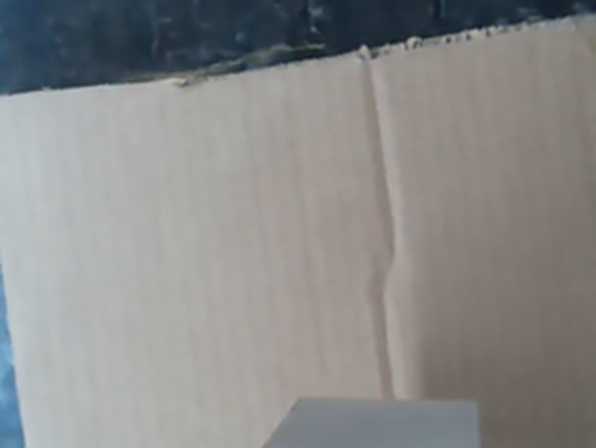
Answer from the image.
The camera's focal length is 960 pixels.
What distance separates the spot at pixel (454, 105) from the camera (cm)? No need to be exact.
36 cm
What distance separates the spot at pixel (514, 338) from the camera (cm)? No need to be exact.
35 cm
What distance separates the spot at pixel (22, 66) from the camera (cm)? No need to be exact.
38 cm
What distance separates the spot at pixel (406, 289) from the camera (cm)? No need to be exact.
36 cm
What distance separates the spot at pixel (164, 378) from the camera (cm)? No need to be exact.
37 cm
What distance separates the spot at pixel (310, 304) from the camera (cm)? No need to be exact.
36 cm
